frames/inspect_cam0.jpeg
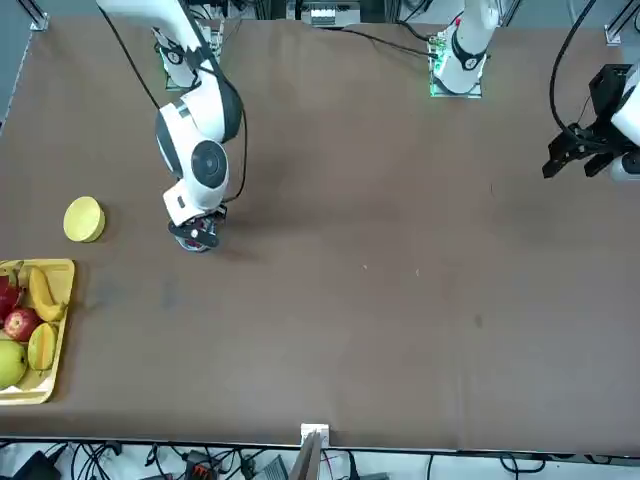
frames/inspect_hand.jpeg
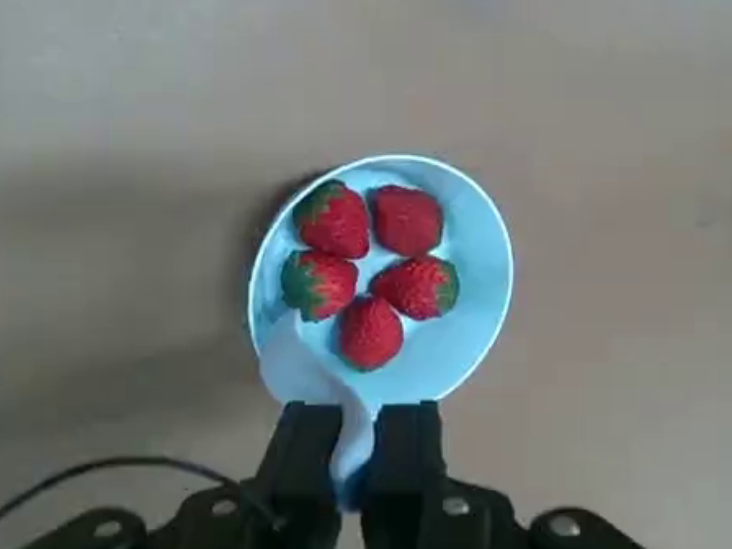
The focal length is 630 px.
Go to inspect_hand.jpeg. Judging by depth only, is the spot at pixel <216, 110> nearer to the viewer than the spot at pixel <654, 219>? Yes
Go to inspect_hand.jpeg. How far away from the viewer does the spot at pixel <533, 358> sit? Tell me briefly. I'd estimate 37.1 centimetres.
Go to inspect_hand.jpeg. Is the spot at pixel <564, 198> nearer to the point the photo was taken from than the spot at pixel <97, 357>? No
